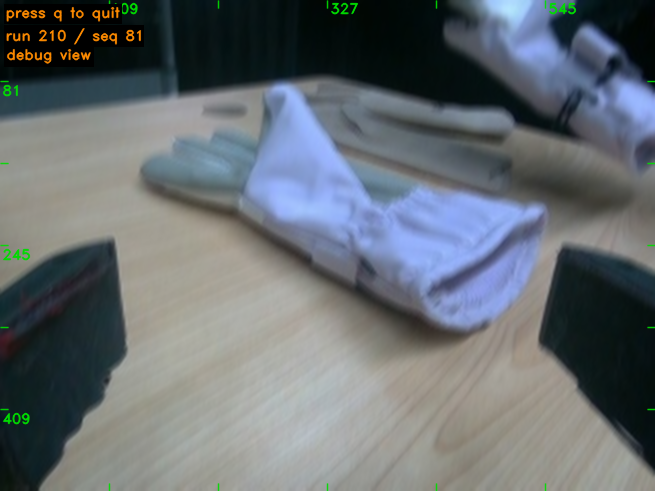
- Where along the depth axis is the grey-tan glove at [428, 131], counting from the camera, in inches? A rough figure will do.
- About 18 inches
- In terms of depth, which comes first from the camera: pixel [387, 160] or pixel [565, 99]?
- Pixel [565, 99]
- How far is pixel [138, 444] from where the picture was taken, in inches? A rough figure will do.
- About 5 inches
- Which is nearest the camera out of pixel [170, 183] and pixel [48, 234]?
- Pixel [48, 234]
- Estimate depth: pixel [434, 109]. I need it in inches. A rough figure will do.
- About 19 inches
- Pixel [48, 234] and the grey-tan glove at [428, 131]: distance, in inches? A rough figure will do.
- About 14 inches
